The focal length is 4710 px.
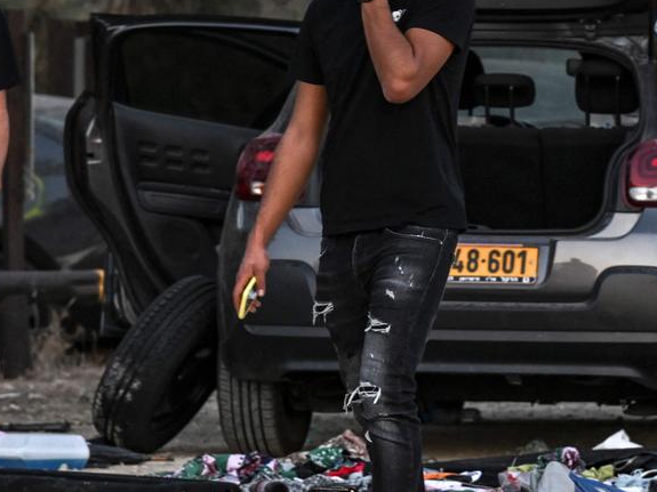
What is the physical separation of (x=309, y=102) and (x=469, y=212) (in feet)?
23.2

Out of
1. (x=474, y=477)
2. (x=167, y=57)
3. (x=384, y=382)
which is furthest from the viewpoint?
(x=167, y=57)

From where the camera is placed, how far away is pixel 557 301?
16.8 meters

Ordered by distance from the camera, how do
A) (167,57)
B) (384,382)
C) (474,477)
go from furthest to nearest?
(167,57) > (474,477) > (384,382)

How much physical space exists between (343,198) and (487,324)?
5.46m

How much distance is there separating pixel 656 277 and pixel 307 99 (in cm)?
519

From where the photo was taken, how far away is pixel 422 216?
446 inches

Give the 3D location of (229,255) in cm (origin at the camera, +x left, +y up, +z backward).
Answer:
(37, -3, -1777)

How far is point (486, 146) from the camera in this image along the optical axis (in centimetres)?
1887

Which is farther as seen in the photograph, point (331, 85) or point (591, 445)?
point (591, 445)

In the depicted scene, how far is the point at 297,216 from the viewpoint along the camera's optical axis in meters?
17.6

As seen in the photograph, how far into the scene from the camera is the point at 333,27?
11551 mm

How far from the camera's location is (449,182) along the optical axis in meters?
11.5

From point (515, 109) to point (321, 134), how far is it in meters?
7.25

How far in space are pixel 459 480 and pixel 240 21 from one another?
324 cm

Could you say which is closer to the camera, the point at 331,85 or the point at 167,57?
the point at 331,85

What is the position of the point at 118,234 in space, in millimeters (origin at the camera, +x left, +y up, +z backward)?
(886, 48, -19854)

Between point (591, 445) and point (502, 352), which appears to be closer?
point (502, 352)

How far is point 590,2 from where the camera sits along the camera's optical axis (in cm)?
1773

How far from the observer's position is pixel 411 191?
446 inches

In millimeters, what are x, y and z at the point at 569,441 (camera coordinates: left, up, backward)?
(-1055, -855, -20609)

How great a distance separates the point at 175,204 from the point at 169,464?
196cm

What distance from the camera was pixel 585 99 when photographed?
18.2 m
